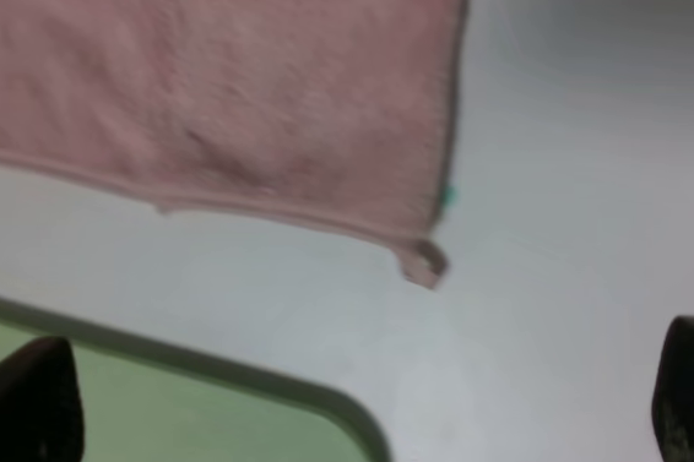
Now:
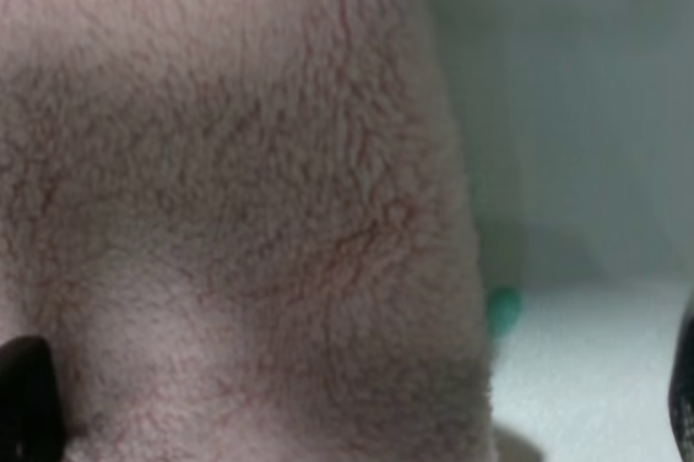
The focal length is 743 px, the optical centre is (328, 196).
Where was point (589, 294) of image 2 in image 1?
[485, 183]
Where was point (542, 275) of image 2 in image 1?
[471, 170]
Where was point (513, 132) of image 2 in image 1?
[477, 112]
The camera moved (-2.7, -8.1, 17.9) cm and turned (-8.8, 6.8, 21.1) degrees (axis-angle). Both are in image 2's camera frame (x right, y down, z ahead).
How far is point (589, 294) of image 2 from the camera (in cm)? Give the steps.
Match in image 1: (485, 183)
Lens distortion: small
Without the rotation = (485, 183) rotated by (8.8, -6.8, -21.1) degrees = (363, 31)
Disparity in y = 31 - 294 = -263 px
Pixels from centre = 31 - 196 = -165 px
Depth = (focal length × move down - pixels from centre × move ahead) / disparity = (743 × (-8.1) - (-165) × 17.9) / (-263) = (-6018.3 - (-2953.5)) / (-263) = -3064.8 / (-263) = 11.7 cm
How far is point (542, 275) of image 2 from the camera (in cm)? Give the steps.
Match in image 1: (471, 170)
Lens distortion: small
Without the rotation = (471, 170) rotated by (8.8, -6.8, -21.1) degrees = (345, 23)
Disparity in y = 23 - 275 = -252 px
Pixels from centre = 23 - 196 = -173 px
Depth = (focal length × move down - pixels from centre × move ahead) / disparity = (743 × (-8.1) - (-173) × 17.9) / (-252) = (-6018.3 - (-3096.7)) / (-252) = -2921.6 / (-252) = 11.6 cm
